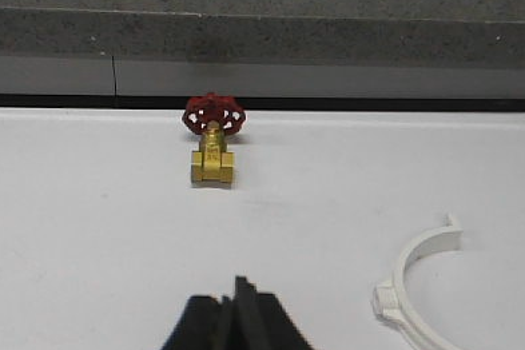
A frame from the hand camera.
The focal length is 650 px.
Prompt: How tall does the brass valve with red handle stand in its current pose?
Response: 0.041 metres

